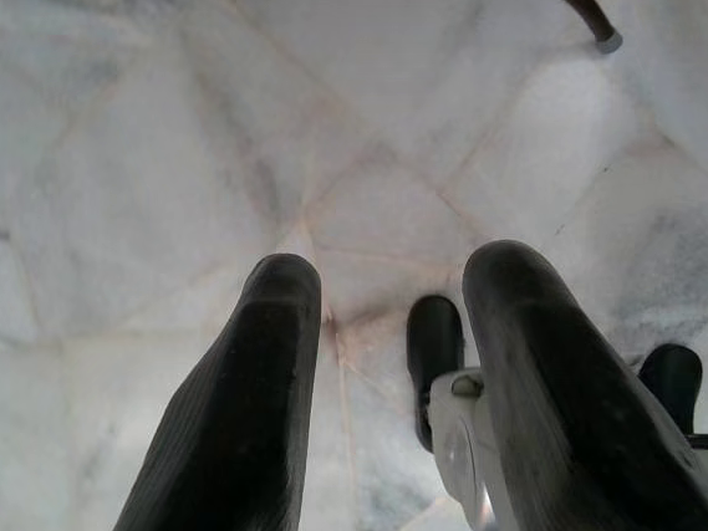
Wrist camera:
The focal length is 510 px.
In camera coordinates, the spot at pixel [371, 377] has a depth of 25.6in.
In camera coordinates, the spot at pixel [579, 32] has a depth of 24.9in.
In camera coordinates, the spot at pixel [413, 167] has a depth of 25.3in.
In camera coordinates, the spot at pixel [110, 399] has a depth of 26.7in.
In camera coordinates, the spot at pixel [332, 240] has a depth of 25.6in.
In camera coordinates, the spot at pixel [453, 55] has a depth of 25.1in.
